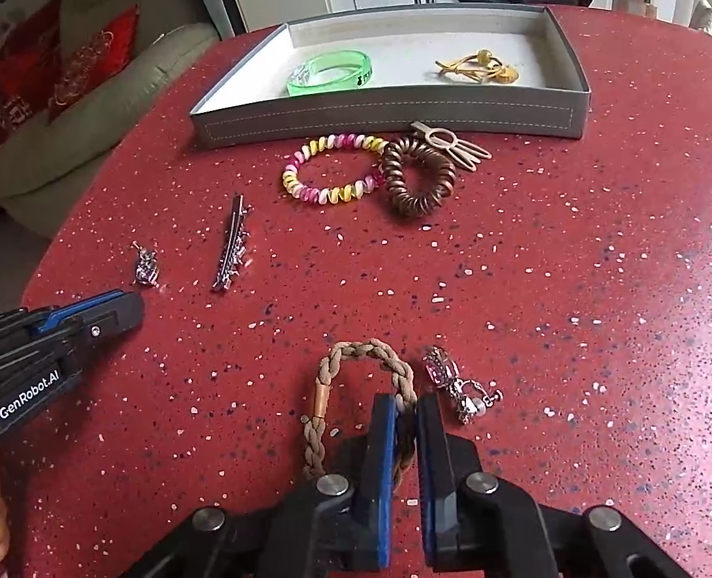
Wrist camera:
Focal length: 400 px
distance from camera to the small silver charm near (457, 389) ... 14 centimetres.
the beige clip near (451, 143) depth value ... 24 centimetres.
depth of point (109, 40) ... 102 centimetres.
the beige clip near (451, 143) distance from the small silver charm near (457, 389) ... 16 centimetres.
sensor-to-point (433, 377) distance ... 15 centimetres.
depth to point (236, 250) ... 22 centimetres.
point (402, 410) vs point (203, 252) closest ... Point (402, 410).
